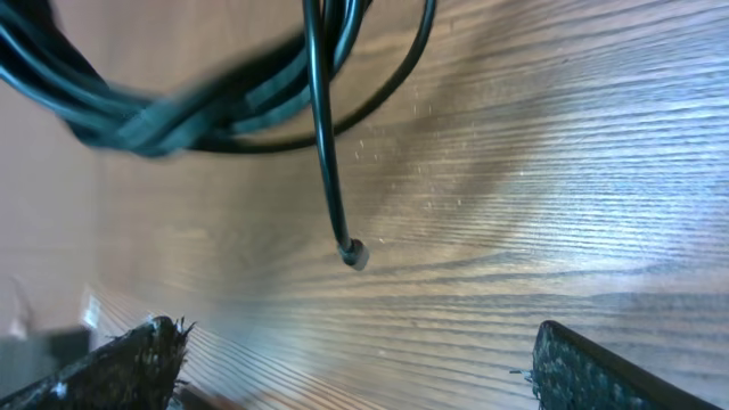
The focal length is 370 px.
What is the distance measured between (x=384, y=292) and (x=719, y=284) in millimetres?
184

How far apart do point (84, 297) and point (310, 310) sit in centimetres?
66.7

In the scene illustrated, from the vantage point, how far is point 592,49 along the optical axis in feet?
0.645

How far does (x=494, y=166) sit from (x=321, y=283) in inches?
6.88

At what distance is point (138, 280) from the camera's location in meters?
0.600

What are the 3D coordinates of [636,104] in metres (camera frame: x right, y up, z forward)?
(0.137, 0.049, 0.183)

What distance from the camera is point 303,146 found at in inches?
13.63

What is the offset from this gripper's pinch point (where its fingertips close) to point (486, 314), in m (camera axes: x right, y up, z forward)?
(0.077, -0.034, 0.130)

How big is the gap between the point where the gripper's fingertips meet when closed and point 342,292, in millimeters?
214

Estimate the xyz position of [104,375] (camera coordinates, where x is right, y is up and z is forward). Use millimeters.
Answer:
(-46, -31, 66)

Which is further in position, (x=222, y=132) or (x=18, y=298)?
(x=18, y=298)

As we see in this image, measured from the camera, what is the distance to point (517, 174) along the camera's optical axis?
0.218 meters

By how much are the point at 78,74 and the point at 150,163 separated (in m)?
0.561

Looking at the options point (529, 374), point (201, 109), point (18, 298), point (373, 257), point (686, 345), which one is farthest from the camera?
point (18, 298)

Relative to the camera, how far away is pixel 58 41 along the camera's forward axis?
0.101m

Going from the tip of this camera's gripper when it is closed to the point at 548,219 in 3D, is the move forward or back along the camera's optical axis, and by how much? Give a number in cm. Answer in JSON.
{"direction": "forward", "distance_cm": 11.1}

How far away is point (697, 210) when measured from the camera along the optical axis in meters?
0.166

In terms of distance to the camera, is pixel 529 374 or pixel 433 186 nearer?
pixel 529 374

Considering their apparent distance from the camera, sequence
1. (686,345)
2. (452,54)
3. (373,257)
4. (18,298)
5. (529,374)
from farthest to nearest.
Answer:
(18,298), (373,257), (452,54), (529,374), (686,345)

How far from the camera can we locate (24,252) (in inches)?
26.48

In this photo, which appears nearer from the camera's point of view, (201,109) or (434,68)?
(201,109)

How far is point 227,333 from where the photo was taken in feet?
1.362

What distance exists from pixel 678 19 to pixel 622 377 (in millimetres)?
192

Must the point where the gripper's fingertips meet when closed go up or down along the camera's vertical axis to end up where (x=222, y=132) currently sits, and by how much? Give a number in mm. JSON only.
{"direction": "up", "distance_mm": 56}

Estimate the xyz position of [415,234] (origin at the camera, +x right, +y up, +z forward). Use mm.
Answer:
(38, -22, 262)

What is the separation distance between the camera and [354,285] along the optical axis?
29.5 centimetres

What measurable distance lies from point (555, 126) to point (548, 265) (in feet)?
0.256
